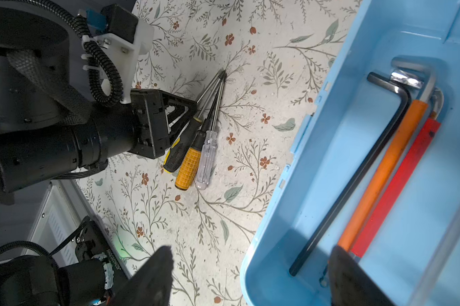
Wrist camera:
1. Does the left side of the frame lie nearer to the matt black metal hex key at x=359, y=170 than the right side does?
No.
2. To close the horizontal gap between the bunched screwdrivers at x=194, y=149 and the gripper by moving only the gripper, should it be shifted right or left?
Left.
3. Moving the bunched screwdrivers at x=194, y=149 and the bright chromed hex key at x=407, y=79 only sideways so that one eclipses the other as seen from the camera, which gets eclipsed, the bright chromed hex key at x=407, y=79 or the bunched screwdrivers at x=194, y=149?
The bunched screwdrivers.
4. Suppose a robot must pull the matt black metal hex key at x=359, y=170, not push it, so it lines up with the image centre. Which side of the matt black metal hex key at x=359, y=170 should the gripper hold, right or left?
Left.
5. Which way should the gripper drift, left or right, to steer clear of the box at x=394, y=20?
Left.
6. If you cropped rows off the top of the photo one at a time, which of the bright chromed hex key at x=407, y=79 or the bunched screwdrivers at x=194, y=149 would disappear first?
The bright chromed hex key.
